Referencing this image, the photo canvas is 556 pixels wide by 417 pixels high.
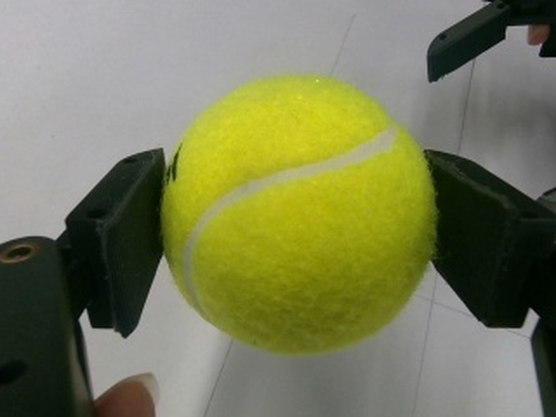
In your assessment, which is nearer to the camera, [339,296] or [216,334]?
[339,296]

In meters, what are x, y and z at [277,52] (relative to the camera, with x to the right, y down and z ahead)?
(-0.001, -0.108, 0.262)

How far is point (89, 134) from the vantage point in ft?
0.70

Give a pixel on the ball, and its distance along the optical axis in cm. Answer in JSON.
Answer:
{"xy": [299, 212], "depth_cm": 7.7}

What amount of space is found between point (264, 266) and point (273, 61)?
8.34 inches

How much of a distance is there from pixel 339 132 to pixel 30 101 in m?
0.22

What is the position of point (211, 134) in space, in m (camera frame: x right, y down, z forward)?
(-0.015, -0.017, 0.086)

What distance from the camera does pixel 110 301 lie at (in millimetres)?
79

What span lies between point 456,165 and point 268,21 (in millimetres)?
221

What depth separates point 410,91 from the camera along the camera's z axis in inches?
10.32

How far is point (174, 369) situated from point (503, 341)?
168 millimetres

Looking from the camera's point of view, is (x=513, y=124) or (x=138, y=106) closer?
(x=138, y=106)

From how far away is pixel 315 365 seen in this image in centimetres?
18.2

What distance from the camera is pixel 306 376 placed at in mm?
179

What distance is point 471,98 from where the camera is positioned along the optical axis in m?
0.27

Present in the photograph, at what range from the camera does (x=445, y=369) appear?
0.622 feet

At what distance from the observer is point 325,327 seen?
8.3cm
